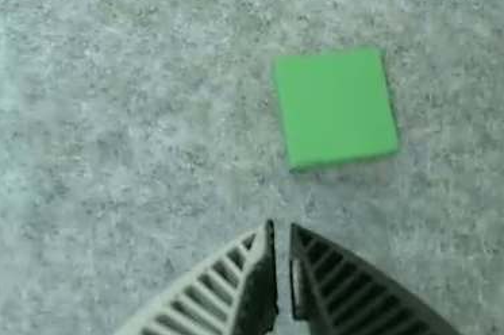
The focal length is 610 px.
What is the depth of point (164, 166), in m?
0.17
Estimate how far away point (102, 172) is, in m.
0.17
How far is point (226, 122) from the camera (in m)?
0.17
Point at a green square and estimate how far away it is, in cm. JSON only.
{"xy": [335, 106], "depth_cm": 17.3}
